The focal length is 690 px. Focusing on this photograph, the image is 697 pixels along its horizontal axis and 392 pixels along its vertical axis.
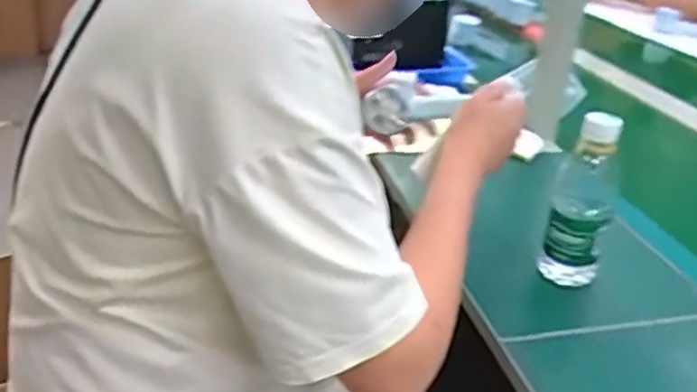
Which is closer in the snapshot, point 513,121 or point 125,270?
point 125,270

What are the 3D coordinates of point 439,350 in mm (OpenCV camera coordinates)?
(75, 127, 571)

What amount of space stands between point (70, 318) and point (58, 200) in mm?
95

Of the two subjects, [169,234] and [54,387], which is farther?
[54,387]

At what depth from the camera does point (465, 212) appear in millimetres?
679

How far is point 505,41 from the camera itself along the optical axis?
6.316ft

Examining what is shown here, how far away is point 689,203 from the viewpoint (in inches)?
77.55

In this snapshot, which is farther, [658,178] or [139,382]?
[658,178]

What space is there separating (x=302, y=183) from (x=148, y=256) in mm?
126

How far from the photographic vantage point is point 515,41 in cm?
197.6

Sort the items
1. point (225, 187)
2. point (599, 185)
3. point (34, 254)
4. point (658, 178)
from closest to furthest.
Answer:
point (225, 187) → point (34, 254) → point (599, 185) → point (658, 178)

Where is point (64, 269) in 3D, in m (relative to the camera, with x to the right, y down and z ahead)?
(-0.216, 0.056, 0.525)

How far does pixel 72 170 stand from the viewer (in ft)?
1.65

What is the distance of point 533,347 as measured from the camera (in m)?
0.65

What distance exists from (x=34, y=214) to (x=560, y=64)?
2.627 ft

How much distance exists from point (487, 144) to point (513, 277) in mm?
190

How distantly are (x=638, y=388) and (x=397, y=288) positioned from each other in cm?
30.9

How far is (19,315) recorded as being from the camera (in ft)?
1.86

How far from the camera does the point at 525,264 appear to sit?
79.6cm

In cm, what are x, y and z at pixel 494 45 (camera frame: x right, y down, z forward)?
(39.7, -40.9, 187.7)

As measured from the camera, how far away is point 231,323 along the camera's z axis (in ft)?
1.81

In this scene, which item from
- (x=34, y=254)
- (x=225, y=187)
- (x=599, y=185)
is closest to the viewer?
(x=225, y=187)

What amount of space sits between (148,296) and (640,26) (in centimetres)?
198.2
